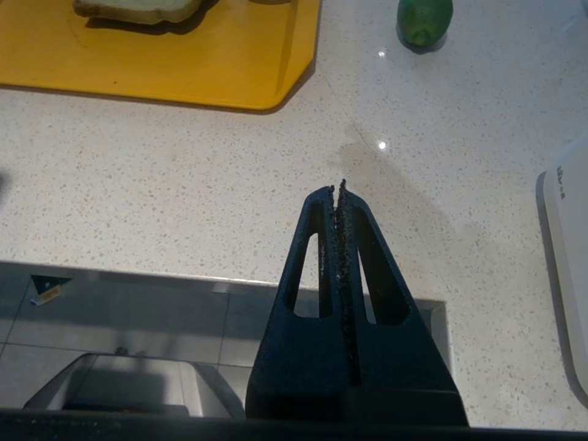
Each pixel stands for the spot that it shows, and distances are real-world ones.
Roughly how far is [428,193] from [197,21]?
0.35 m

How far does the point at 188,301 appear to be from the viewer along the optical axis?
3.779 ft

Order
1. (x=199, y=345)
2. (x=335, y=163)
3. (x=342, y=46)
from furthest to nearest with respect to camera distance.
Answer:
(x=199, y=345) > (x=342, y=46) > (x=335, y=163)

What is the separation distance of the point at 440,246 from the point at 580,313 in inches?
4.69

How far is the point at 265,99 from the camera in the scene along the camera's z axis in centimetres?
43.1

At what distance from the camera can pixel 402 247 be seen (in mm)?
364

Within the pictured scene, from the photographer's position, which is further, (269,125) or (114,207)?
(269,125)

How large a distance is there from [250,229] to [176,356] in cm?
85.7

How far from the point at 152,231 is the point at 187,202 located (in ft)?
0.14

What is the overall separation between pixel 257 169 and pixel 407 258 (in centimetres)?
16.8

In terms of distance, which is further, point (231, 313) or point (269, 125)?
point (231, 313)

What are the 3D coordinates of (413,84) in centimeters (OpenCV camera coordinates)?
(13.6, -15.6, 44.9)

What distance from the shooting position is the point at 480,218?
380 millimetres

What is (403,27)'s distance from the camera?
461 mm

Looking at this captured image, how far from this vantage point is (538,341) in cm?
33.4

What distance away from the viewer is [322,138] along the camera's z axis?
41.3 centimetres

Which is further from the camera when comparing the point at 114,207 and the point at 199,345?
the point at 199,345

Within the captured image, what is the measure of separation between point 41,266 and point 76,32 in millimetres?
292

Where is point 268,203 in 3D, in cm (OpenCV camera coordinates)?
(-2.5, -1.7, 37.9)

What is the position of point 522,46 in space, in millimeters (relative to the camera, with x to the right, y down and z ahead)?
(282, -216, 481)

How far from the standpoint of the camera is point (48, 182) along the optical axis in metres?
0.38

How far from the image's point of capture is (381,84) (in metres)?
0.45

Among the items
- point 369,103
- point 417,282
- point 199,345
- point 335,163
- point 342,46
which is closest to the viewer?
point 417,282
